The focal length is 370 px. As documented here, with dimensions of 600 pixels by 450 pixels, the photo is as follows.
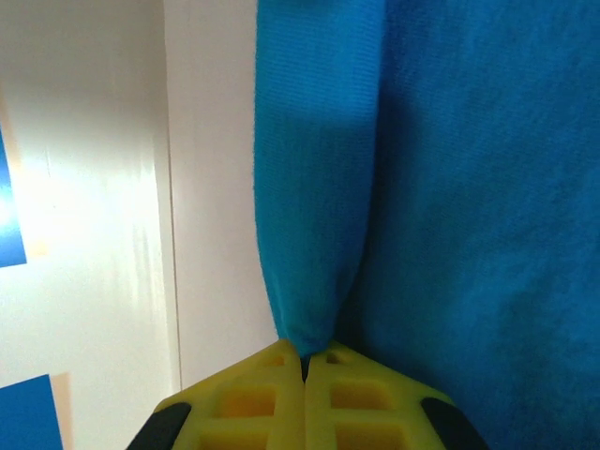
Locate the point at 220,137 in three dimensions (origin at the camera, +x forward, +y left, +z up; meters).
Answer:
(0.249, 0.054, 0.059)

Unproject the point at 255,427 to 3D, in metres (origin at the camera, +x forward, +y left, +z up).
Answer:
(0.059, 0.007, -0.033)

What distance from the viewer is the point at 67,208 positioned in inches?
13.27

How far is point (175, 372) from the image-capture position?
0.45m

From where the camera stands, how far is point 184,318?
0.39 metres

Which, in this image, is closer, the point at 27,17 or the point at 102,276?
the point at 27,17

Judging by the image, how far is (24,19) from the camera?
283 millimetres

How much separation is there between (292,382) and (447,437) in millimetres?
29

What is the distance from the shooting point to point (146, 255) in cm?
39.1

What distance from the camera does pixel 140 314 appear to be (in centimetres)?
40.7

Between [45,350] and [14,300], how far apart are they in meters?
0.06

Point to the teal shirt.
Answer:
(469, 234)

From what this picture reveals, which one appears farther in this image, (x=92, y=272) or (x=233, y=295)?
(x=92, y=272)

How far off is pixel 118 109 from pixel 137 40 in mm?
63

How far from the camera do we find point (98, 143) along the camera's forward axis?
1.100 ft

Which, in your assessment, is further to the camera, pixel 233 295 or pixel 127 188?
pixel 127 188

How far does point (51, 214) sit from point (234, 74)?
0.761ft

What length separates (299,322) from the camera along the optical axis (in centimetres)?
8.9
